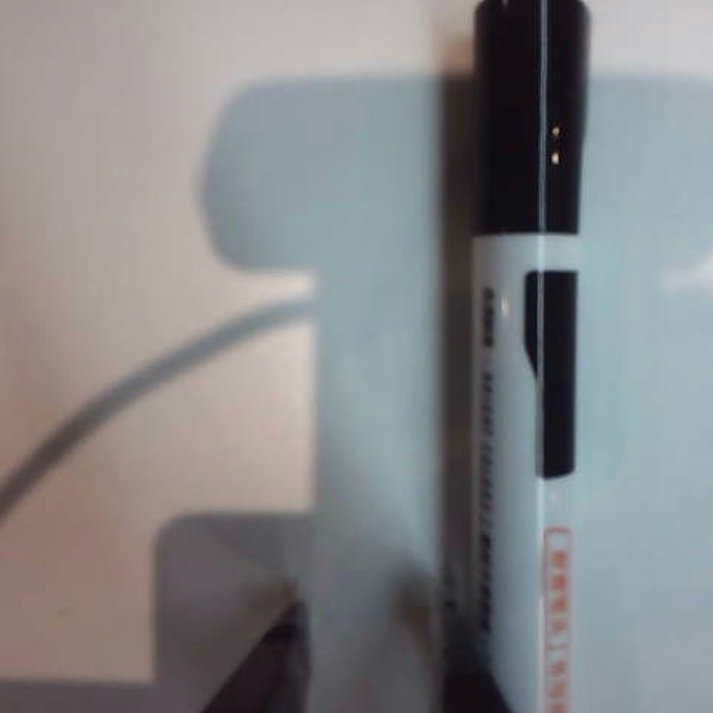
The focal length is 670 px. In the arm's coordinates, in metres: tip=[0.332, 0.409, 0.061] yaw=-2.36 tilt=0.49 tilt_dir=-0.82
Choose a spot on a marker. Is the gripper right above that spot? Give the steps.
Marker: pixel (531, 40)
Spot straight below the gripper: (377, 587)
Gap right in the image ≈ 0.019 m
Gap up in the image ≈ 0.077 m
Image right, in the arm's axes = (cos(yaw), sin(yaw)) = (cos(-2.36), sin(-2.36)) = (-0.710, -0.704)
Image up, in the arm's axes = (-sin(yaw), cos(yaw)) = (0.704, -0.710)
Move = gap right × image right + gap up × image up = 0.019 × (-0.710, -0.704) + 0.077 × (0.704, -0.710) = (0.041, -0.068) m
Target = tip + move = (0.332, 0.409) + (0.041, -0.068) = (0.373, 0.341) m
Distance to move = √(0.041² + (-0.068)²) = 0.079 m
Lined up (within 0.02 m)? 0.079 ≥ 0.02, so no
